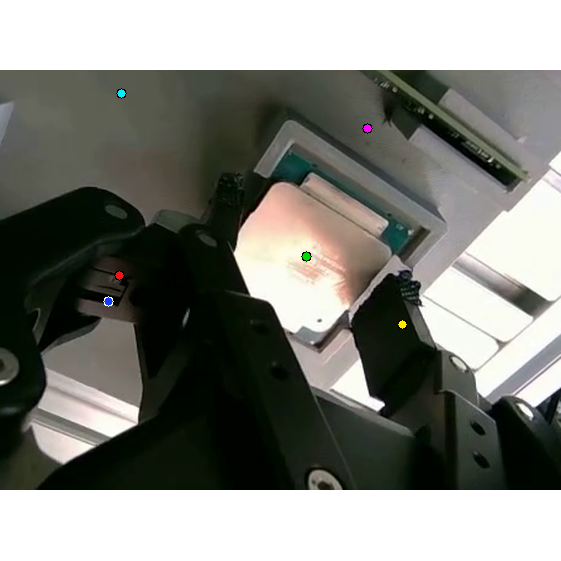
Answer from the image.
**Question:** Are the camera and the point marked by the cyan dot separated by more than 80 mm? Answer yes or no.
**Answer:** Yes

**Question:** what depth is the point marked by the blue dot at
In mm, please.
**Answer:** 107 mm

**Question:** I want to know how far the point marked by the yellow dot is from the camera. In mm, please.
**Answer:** 128 mm

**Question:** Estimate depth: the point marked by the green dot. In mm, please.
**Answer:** 147 mm

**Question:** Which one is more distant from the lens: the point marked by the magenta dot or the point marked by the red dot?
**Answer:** The point marked by the magenta dot

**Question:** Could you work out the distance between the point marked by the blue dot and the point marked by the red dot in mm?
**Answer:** 7 mm

